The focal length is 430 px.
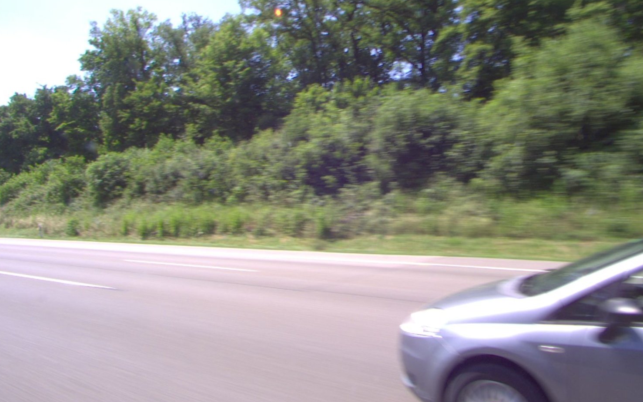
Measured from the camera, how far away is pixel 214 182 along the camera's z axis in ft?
105

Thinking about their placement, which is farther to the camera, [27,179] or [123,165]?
[27,179]

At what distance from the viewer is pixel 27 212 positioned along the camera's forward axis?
154 feet

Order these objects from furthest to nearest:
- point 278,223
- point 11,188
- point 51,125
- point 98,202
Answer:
point 51,125
point 11,188
point 98,202
point 278,223

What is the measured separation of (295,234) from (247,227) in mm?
3966

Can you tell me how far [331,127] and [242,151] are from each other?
24.6 ft

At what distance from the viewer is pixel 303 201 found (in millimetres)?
26051

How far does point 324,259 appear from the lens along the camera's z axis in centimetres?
1545

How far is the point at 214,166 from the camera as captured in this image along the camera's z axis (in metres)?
33.2

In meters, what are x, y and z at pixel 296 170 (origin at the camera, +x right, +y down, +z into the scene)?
(-1.62, -1.89, 28.21)

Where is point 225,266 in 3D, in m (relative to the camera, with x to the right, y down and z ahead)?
(-2.95, 1.93, 13.42)

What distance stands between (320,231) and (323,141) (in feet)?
20.7

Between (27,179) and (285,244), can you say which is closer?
(285,244)

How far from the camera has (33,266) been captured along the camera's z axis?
1366 centimetres

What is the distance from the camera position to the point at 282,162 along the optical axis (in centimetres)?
2959

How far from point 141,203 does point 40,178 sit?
25.4 metres

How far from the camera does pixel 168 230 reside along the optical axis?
30.0 meters

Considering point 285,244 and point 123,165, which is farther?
point 123,165

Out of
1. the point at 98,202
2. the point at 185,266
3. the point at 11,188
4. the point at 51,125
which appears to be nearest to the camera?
the point at 185,266

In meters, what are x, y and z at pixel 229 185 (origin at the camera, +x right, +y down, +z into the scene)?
(-6.60, -1.03, 31.17)

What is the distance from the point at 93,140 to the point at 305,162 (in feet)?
148

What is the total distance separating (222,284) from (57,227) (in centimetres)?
3633

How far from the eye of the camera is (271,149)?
30720mm
